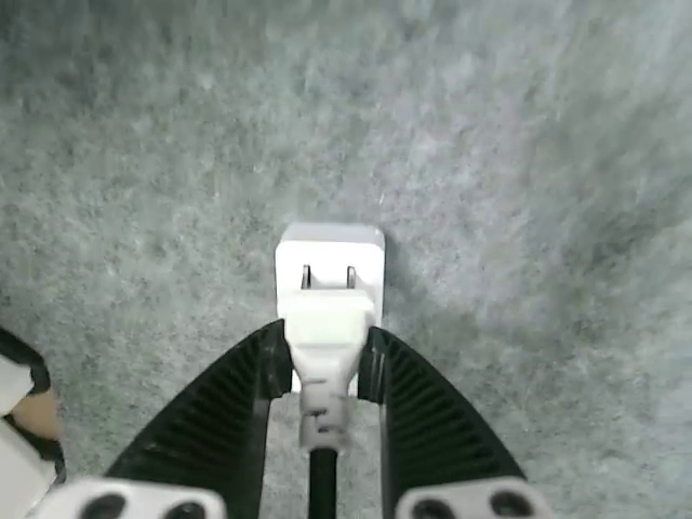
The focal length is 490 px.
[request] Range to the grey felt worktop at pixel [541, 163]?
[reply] 12.9 cm.
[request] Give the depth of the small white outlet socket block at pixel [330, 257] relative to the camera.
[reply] 13.3 cm.
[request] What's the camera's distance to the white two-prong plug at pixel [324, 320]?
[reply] 12.4 cm.
